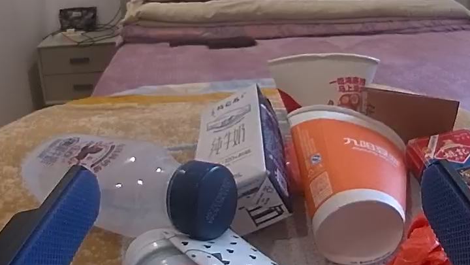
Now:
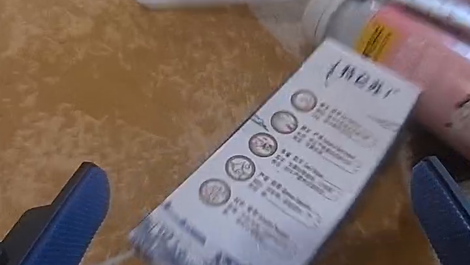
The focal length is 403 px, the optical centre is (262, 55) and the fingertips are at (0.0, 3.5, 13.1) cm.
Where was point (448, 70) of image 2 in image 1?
out of view
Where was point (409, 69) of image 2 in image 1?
out of view
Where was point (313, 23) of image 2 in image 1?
[127, 264]
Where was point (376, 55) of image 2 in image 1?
out of view
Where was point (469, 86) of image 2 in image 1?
out of view
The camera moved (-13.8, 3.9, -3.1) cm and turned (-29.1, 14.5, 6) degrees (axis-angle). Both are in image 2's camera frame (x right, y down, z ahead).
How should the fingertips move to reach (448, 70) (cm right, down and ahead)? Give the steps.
Match in image 1: out of view, so can't triangulate
Depth by eye ≈ 17.5 cm
Right of the camera ≈ 8.7 cm
Down from the camera ≈ 0.7 cm
Offset = (right, down, depth) - fingertips = (8.7, 0.7, 17.5) - (0.0, 3.5, 13.1) = (8.7, -2.8, 4.4) cm
Between the fingers? no
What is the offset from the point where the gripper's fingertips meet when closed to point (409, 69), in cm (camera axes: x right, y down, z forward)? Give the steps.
Match in image 1: out of view, so can't triangulate
Depth by eye ≈ 18.4 cm
Right of the camera ≈ 7.0 cm
Down from the camera ≈ 0.7 cm
Offset = (right, down, depth) - fingertips = (7.0, 0.7, 18.4) - (0.0, 3.5, 13.1) = (7.0, -2.8, 5.3) cm
Between the fingers? no
